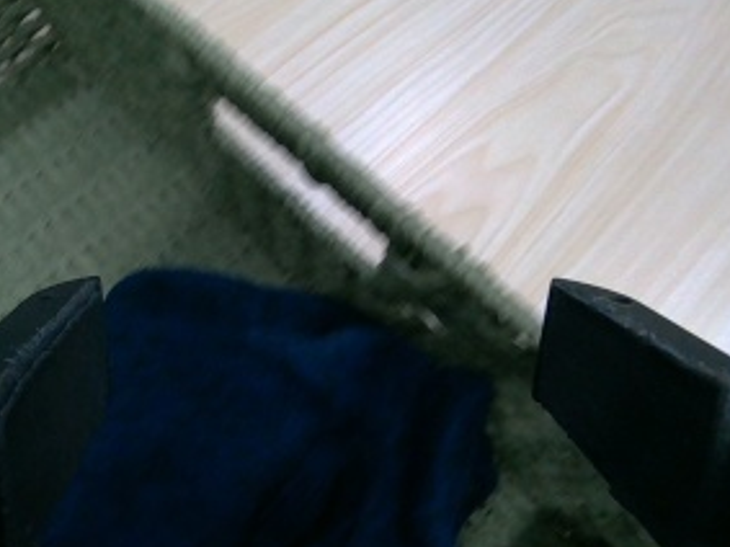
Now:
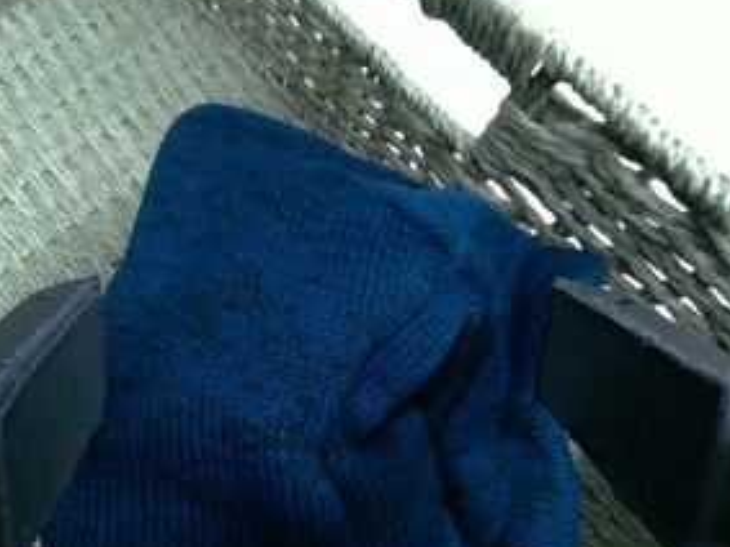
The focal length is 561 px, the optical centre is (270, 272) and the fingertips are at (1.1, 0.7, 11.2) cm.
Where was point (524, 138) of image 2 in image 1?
[404, 281]
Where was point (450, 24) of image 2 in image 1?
[333, 186]
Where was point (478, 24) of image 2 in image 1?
[354, 192]
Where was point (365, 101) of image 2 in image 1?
[290, 229]
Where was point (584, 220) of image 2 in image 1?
[460, 349]
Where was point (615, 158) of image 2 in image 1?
[467, 307]
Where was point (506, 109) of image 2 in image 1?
[388, 258]
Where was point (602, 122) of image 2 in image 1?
[453, 278]
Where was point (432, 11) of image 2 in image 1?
[317, 179]
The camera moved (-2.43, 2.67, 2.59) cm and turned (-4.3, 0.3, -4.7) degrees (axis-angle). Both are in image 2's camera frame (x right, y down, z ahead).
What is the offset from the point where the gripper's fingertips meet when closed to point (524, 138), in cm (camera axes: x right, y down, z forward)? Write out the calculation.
Same point in image 1: (404, 281)
Lens distortion: small
Corrected for the turn = (404, 281) rotated by (4.3, -0.3, 4.7) degrees = (402, 250)
Shift in x = 402 - 524 = -122 px
Pixels from centre = 402 - 270 = 132 px
Depth = (focal length * move right - pixels from centre * move ahead) / shift = (561 * (-2.43) - 132 * 2.59) / (-122) = (-1363.23 - 341.88) / (-122) = -1705.11 / (-122) = 14.0 cm
Right of the camera = (x - centre x) * depth / focal length = (524 - 270) * 14.0 / 561 = 6.3 cm
Down from the camera = (y - centre y) * depth / focal length = (138 - 272) * 14.0 / 561 = -3.3 cm
From the fingertips = (right, down, depth) - fingertips = (6.3, -3.3, 14.0) - (1.1, 0.7, 11.2) = (5.2, -4.0, 2.8) cm
Between the fingers? no
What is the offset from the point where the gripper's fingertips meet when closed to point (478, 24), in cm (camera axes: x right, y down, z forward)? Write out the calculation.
Same point in image 1: (354, 192)
Lens distortion: small
Corrected for the turn = (354, 192) rotated by (4.3, -0.3, 4.7) degrees = (360, 156)
Shift in y = 156 - 24 = 132 px
Pixels from centre = 156 - 272 = -116 px
Depth = (focal length * move down - pixels from centre * move ahead) / shift = (561 * 2.67 - (-116) * 2.59) / 132 = (1497.87 - (-300.44)) / 132 = 1798.31 / 132 = 13.6 cm
Right of the camera = (x - centre x) * depth / focal length = (478 - 270) * 13.6 / 561 = 5.0 cm
Down from the camera = (y - centre y) * depth / focal length = (24 - 272) * 13.6 / 561 = -6.0 cm
From the fingertips = (right, down, depth) - fingertips = (5.0, -6.0, 13.6) - (1.1, 0.7, 11.2) = (3.9, -6.7, 2.4) cm
Between the fingers? no
